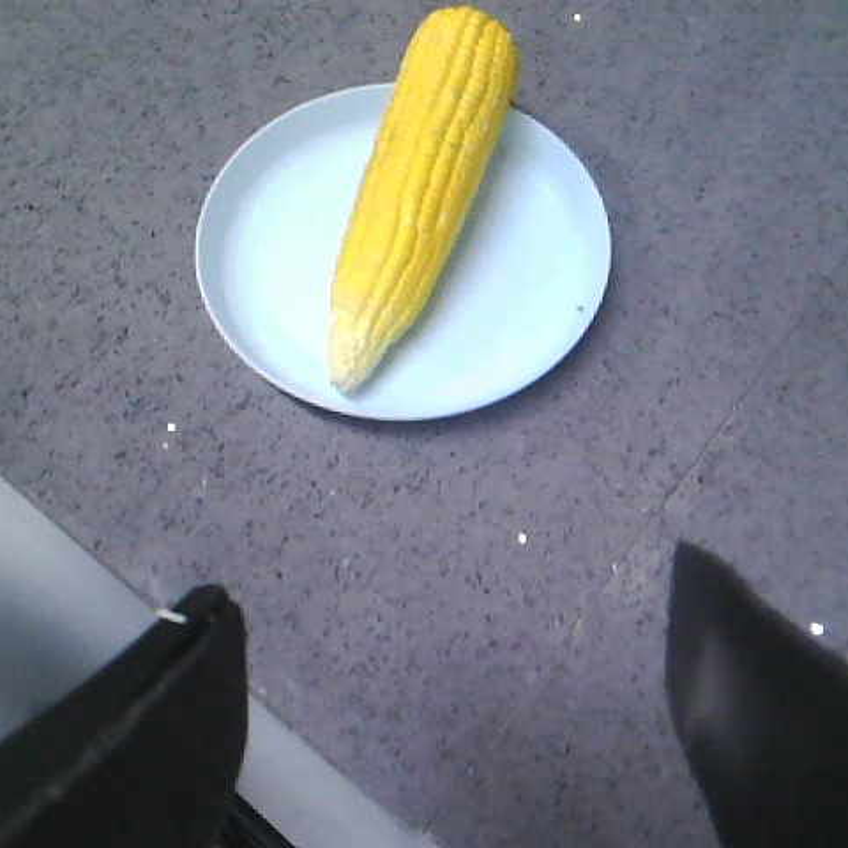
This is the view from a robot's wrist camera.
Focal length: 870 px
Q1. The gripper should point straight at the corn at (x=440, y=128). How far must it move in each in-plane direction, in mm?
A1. 7 left / 51 up

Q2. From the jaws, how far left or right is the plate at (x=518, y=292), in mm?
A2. 28 right

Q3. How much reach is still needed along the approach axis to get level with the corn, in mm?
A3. 286

